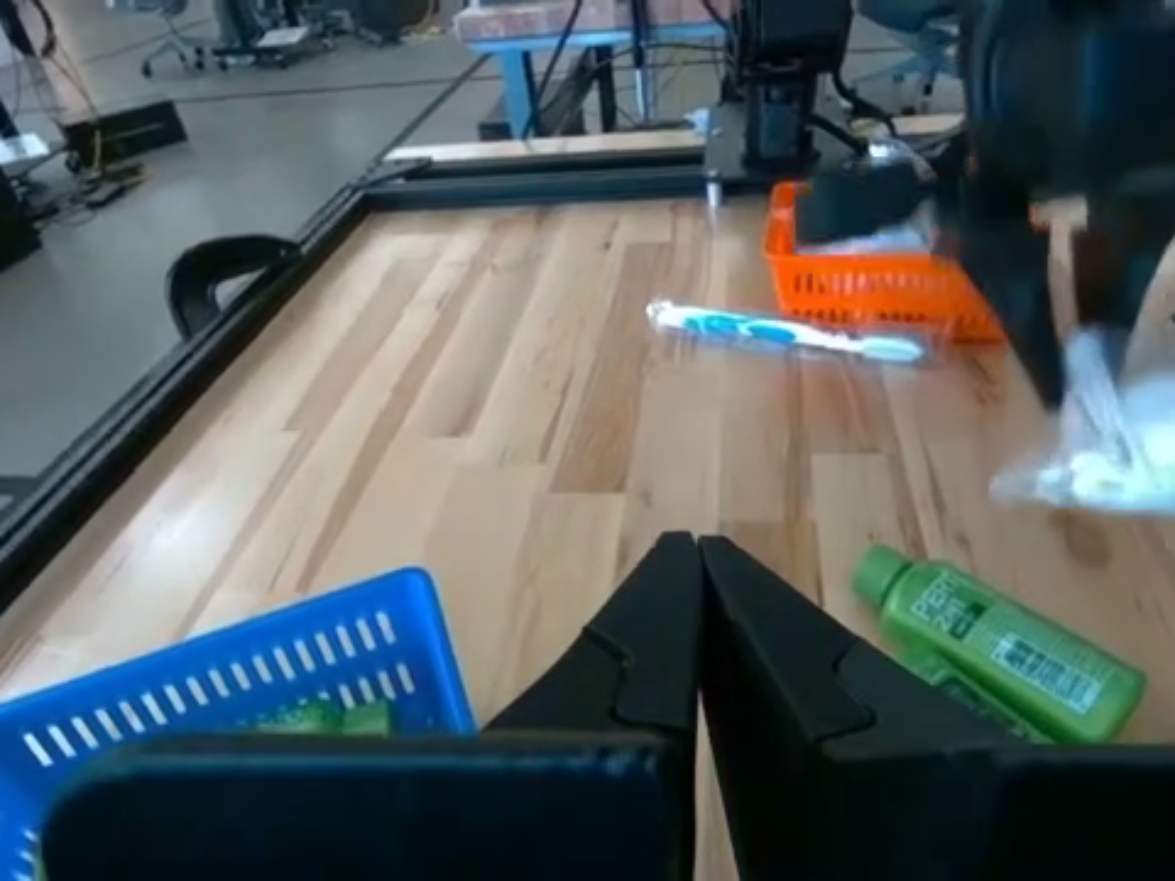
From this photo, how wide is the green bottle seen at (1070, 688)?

3.3 cm

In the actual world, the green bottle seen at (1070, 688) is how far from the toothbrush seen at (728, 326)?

28.9 cm

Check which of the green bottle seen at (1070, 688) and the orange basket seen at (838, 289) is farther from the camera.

the orange basket

